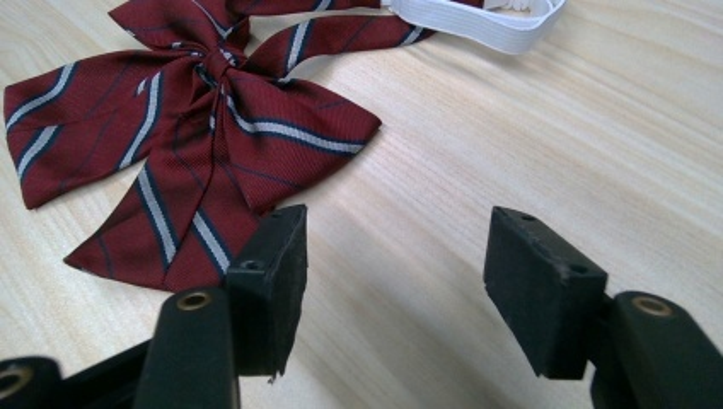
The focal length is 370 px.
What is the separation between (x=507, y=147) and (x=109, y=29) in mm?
196

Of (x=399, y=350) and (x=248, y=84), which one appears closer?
(x=399, y=350)

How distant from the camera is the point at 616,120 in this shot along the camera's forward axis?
0.14 m

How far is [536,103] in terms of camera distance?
14.1cm

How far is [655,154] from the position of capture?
0.421 ft

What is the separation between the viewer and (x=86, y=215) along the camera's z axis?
144 millimetres

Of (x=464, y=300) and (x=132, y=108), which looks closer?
(x=464, y=300)

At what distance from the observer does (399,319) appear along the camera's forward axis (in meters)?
0.12

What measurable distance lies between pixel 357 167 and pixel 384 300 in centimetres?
4.9

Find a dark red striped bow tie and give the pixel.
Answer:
(183, 135)

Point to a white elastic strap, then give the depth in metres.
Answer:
(476, 21), 0.137 metres

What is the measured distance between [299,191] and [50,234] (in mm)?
100

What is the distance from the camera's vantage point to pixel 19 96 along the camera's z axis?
15.8 cm

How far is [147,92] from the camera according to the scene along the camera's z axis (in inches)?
6.15

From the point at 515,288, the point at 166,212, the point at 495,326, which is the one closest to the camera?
the point at 515,288

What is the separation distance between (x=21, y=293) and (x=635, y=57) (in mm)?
248

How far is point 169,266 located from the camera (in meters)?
0.13

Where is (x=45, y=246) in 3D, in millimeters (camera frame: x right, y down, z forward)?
(-120, 16, 140)

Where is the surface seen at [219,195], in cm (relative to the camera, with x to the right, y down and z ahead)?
(-5.3, -0.3, 13.7)
